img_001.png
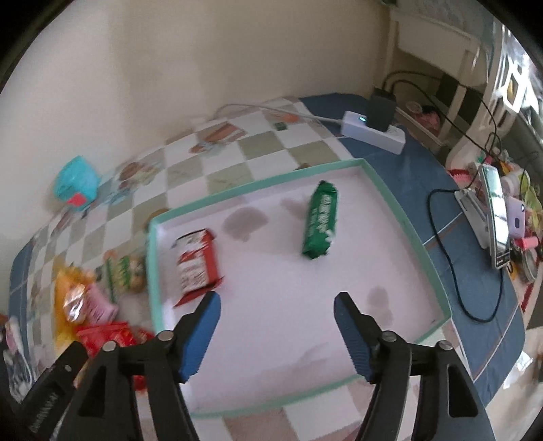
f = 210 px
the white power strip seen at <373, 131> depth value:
280 mm.
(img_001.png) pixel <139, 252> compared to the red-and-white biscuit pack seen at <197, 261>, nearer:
The red-and-white biscuit pack seen at <197, 261>.
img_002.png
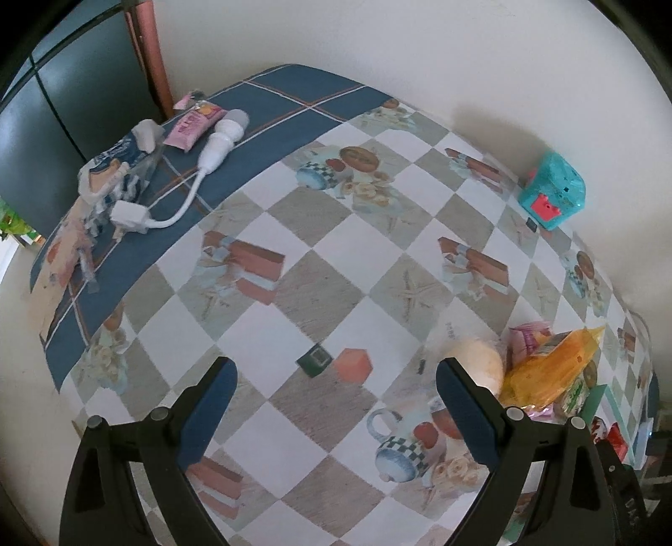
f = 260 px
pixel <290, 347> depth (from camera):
200 mm.
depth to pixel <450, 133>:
320 mm.
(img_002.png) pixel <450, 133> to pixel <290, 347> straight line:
380 mm.
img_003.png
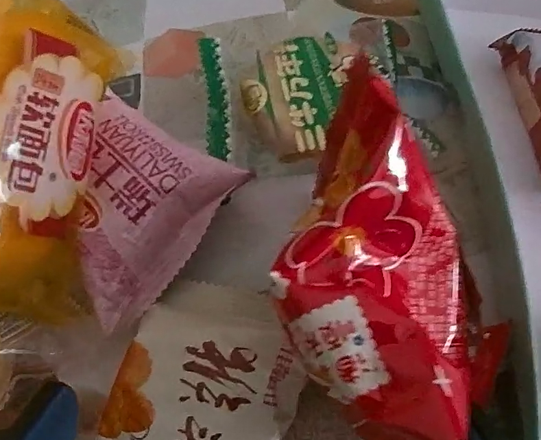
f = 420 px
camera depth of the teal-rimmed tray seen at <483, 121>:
113 mm.
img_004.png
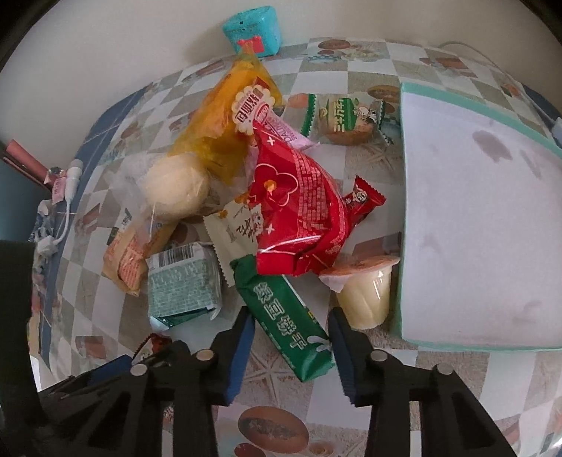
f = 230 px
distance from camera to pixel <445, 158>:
153 mm.
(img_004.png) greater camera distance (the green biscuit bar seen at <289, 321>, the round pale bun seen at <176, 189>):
The round pale bun.
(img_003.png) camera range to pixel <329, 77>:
134 mm.
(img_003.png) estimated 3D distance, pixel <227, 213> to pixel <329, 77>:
57 mm.
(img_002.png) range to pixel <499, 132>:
279 mm.
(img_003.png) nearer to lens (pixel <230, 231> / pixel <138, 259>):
Pixel <138, 259>.
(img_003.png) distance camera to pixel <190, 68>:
166 mm.
